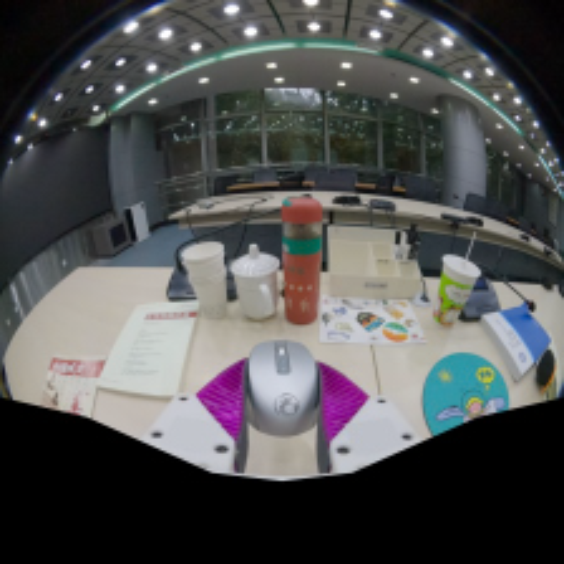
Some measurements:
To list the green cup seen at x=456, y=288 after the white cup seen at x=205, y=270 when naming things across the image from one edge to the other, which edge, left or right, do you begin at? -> Left.
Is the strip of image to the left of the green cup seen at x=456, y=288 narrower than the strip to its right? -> No.
